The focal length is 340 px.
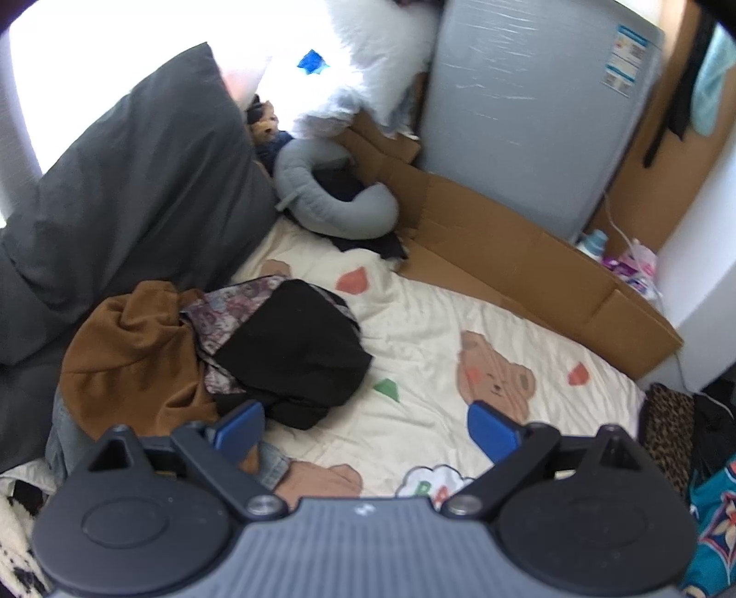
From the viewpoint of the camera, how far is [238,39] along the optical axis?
0.40 m

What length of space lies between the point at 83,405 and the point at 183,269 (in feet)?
0.94

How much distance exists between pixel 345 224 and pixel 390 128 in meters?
0.21

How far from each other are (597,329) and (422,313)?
1.356ft

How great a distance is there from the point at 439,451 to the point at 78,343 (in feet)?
1.94

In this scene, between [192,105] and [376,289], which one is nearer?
[192,105]

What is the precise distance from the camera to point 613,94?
0.37 m

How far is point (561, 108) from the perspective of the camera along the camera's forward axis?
0.44m

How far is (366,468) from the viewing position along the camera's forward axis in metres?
0.52

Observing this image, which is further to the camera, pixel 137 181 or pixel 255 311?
pixel 255 311

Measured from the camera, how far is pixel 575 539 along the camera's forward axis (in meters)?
0.04

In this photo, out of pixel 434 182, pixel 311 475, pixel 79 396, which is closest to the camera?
pixel 79 396

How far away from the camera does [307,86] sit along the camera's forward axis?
1.962 feet

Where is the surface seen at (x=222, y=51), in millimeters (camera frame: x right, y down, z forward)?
(-246, -454, 405)

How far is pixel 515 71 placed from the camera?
0.44 meters

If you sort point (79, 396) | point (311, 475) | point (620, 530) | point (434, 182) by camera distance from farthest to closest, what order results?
point (434, 182), point (311, 475), point (79, 396), point (620, 530)

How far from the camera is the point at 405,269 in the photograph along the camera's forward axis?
77.0 centimetres

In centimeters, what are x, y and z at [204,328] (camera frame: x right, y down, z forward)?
(-25.1, 1.1, 48.7)

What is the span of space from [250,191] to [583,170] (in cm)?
61.9

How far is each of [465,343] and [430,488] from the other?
0.30 meters

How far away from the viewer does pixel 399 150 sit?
64.4cm

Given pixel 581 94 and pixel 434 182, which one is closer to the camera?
pixel 581 94

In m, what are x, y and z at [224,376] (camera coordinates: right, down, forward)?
(-0.212, 0.083, 0.473)
